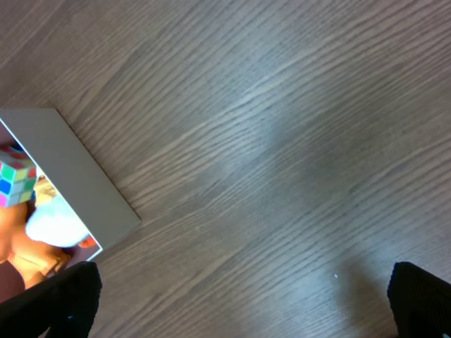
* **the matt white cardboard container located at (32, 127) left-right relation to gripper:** left
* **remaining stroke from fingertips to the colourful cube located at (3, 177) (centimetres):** 25.9
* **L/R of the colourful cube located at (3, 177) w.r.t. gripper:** left
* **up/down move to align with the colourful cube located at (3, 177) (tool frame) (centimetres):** down by 9.5
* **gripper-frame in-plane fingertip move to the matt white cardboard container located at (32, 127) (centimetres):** left by 24.1, down by 3.1
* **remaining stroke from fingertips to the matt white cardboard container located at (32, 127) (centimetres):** 26.3
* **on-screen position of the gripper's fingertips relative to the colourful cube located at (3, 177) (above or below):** below
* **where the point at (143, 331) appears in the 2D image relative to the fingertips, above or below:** below
